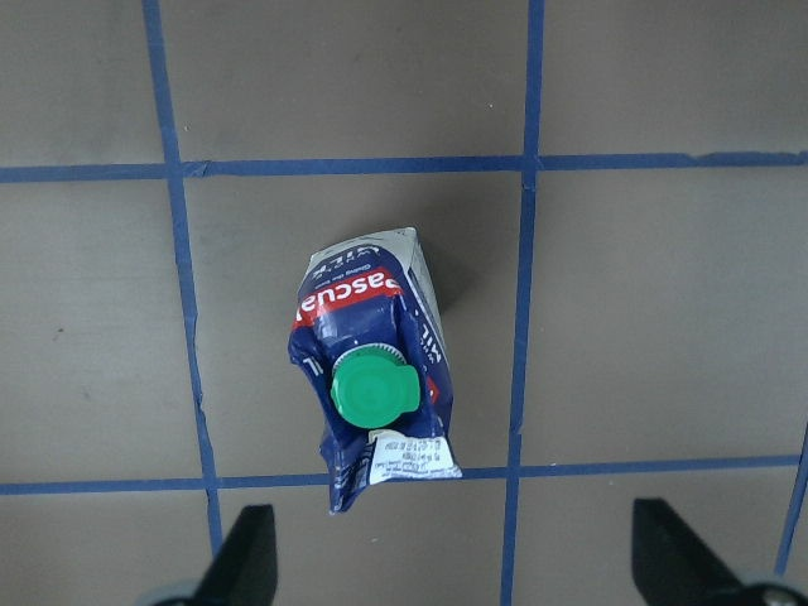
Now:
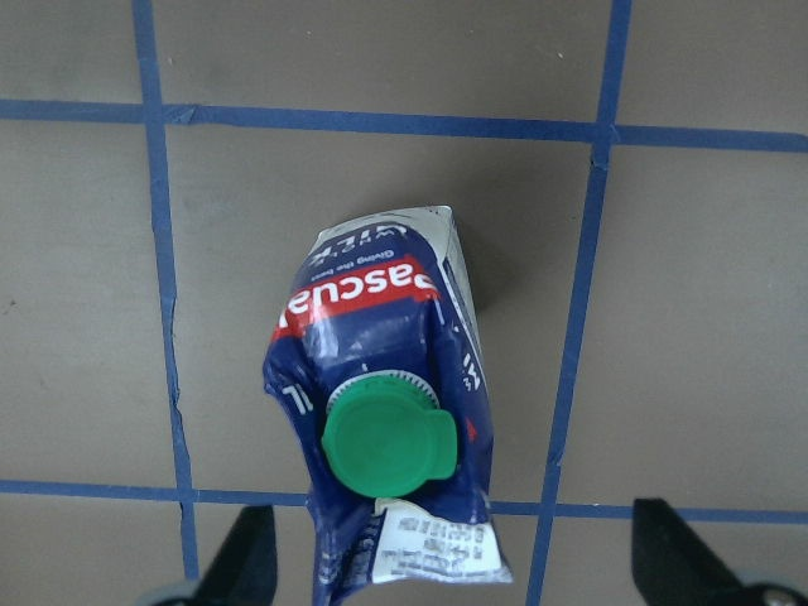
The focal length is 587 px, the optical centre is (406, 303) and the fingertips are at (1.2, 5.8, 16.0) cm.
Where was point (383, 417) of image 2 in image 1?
[370, 373]
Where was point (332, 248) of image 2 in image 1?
[327, 265]
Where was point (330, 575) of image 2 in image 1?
[341, 482]
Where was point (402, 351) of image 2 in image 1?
[380, 330]
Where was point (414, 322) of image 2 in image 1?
[387, 310]
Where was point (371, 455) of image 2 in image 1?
[364, 400]
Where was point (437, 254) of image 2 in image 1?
[403, 265]
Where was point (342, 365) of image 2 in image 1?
[341, 342]
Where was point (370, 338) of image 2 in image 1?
[358, 323]
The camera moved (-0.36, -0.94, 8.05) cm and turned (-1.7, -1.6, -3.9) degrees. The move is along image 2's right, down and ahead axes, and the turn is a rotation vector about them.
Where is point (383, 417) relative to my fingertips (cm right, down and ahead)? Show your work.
Same point in image 1: (370, 373)
Lens distortion: small
With the camera's turn undone = (370, 373) rotated by (1.7, 1.6, 3.9) degrees = (382, 353)
Shift in y = 353 - 417 = -64 px
Pixels from centre = 353 - 303 = 50 px
Depth = (focal length × move down - pixels from centre × move ahead) / shift = (587 × (-0.94) - 50 × 8.05) / (-64) = (-551.78 - 402.5) / (-64) = -954.28 / (-64) = 14.9 cm
Right of the camera = (x - centre x) × depth / focal length = (383 - 406) × 14.9 / 587 = -0.6 cm
Down from the camera = (y - centre y) × depth / focal length = (417 - 303) × 14.9 / 587 = 2.9 cm
From the fingertips = (right, down, depth) - fingertips = (-0.6, 2.9, 14.9) - (1.2, 5.8, 16.0) = (-1.8, -2.9, -1.1) cm
Would closing now pinch that exact spot? no
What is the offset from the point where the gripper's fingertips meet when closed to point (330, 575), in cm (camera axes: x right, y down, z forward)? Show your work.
Same point in image 1: (341, 482)
Lens distortion: small
With the camera's turn undone = (341, 482) rotated by (1.7, 1.6, 3.9) degrees = (347, 458)
Shift in y = 458 - 575 = -117 px
Pixels from centre = 458 - 303 = 155 px
Depth = (focal length × move down - pixels from centre × move ahead) / shift = (587 × (-0.94) - 155 × 8.05) / (-117) = (-551.78 - 1247.75) / (-117) = -1799.53 / (-117) = 15.4 cm
Right of the camera = (x - centre x) × depth / focal length = (330 - 406) × 15.4 / 587 = -2.0 cm
Down from the camera = (y - centre y) × depth / focal length = (575 - 303) × 15.4 / 587 = 7.1 cm
From the fingertips = (right, down, depth) - fingertips = (-2.0, 7.1, 15.4) - (1.2, 5.8, 16.0) = (-3.2, 1.3, -0.6) cm
Would closing now pinch that exact spot? maybe
